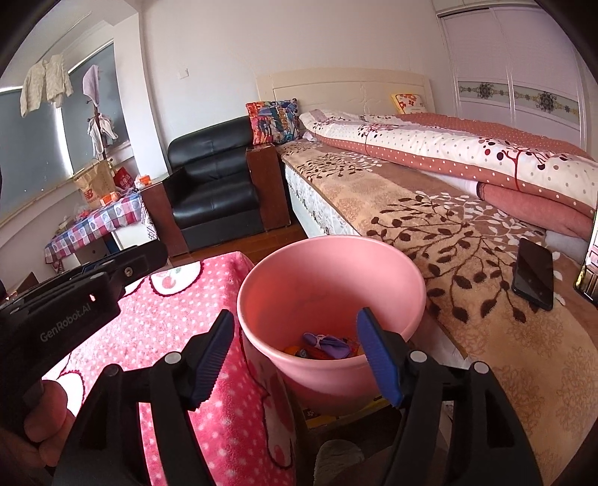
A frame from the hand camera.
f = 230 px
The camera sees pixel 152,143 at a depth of 1523 millimeters.
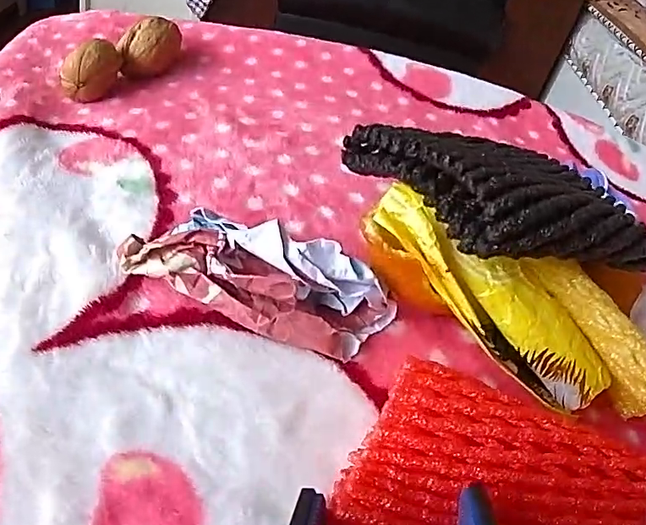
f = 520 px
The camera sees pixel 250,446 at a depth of 131 millimeters.
